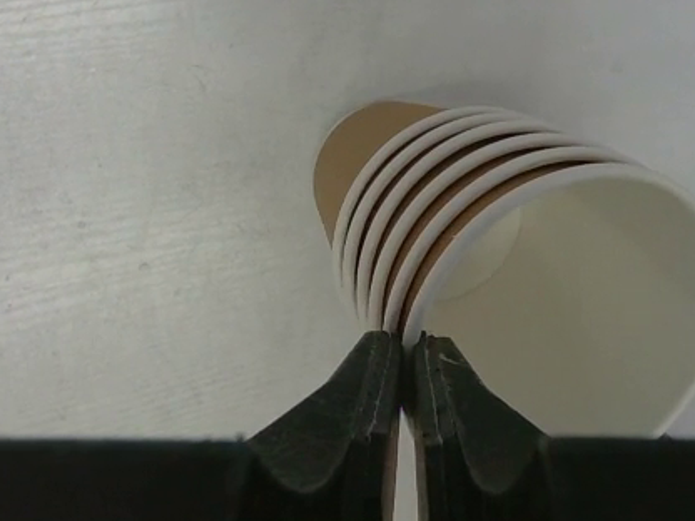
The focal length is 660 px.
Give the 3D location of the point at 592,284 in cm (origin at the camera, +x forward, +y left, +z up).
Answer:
(19.7, -7.5, -0.7)

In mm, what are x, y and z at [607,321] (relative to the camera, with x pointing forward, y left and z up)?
(191, -77, -18)

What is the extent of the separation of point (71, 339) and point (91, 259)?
39 millimetres

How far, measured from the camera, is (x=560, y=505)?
3.1cm

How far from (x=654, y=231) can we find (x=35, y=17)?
225mm

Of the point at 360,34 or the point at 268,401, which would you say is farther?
the point at 268,401

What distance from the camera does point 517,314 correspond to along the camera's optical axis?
218 millimetres

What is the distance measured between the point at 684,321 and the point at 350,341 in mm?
178

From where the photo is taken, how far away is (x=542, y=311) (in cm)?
21.2

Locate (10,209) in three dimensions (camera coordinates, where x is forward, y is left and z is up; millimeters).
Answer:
(270, 132, 21)

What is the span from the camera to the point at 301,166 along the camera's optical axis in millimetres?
285

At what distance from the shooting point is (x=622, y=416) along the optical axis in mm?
177

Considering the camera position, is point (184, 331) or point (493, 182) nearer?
point (493, 182)

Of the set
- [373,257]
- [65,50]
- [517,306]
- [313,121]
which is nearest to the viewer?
[373,257]

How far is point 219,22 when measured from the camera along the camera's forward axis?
0.256 metres

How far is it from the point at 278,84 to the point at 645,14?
0.172 m

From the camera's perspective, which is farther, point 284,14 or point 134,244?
point 134,244

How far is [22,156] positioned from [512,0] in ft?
0.686

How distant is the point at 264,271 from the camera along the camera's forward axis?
0.988 ft

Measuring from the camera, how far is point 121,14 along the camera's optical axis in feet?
0.817

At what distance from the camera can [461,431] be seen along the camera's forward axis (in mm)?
82

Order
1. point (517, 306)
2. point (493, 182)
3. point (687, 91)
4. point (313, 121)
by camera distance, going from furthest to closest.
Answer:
point (687, 91)
point (313, 121)
point (517, 306)
point (493, 182)
